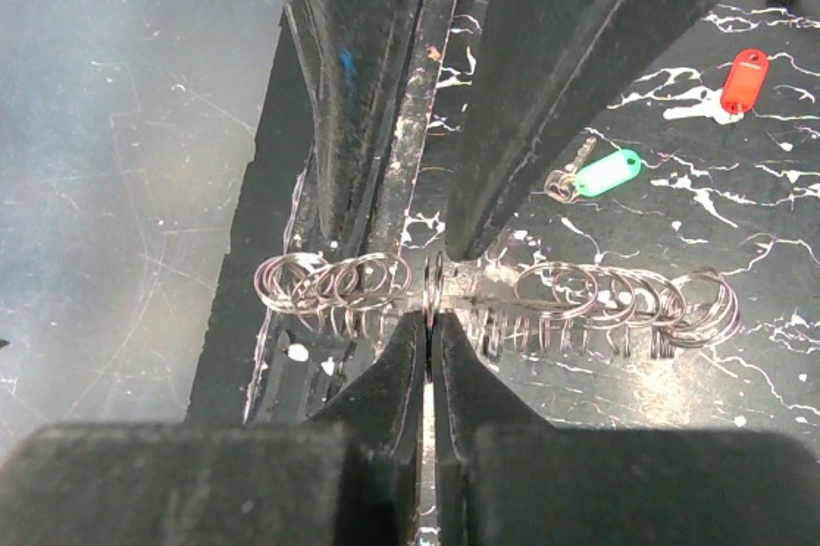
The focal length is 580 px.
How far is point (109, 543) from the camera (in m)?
0.029
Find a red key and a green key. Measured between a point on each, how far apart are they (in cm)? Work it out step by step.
Red key: at (748, 72), depth ≈ 40.1 cm
Green key: at (617, 168), depth ≈ 41.5 cm
Offset across the image ≈ 11.0 cm
Depth offset = 41.5 - 40.1 = 1.4 cm
Distance = √(offset across the image² + depth offset²) = √(11.0² + 1.4²) = 11.1 cm
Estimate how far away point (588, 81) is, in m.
0.099
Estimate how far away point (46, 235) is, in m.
0.540
